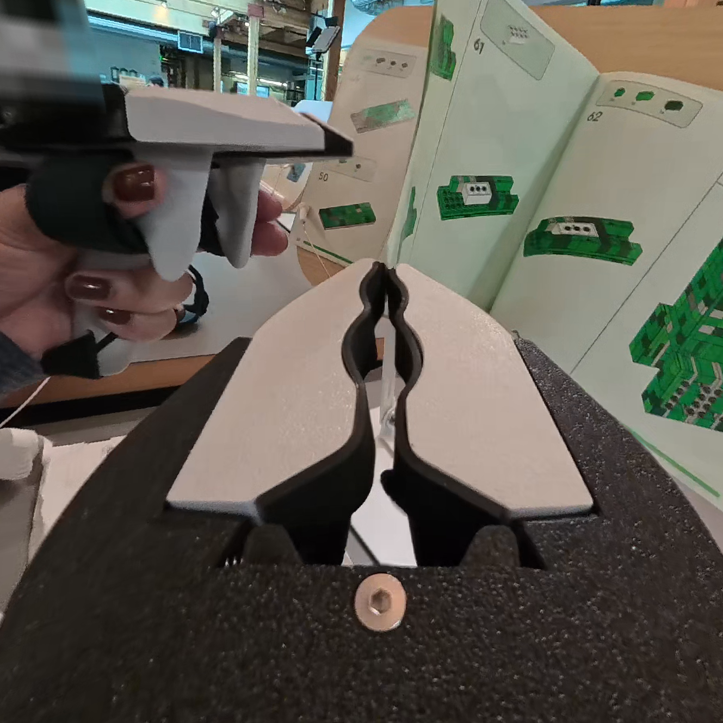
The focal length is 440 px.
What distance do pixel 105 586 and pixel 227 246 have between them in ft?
0.47

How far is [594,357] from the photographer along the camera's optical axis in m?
0.23

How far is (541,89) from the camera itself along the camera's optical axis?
218 millimetres

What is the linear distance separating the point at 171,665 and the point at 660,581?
58mm

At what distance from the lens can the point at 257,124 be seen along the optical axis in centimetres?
12.1

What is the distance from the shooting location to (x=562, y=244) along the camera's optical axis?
0.24 meters

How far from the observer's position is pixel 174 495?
0.227 ft

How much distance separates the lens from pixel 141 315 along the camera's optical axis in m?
0.19

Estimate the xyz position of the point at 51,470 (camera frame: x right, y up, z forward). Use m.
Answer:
(-0.232, -0.076, 0.361)

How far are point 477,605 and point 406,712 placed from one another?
0.01 meters

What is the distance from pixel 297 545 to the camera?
0.251 feet

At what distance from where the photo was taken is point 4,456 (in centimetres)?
34.3

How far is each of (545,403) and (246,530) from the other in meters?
0.05

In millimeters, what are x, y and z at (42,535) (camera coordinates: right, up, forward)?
(-207, -108, 319)

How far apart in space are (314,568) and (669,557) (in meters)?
0.05

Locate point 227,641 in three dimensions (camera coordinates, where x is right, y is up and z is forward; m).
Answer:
(-0.014, -0.028, 0.052)

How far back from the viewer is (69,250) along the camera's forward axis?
16.7 centimetres
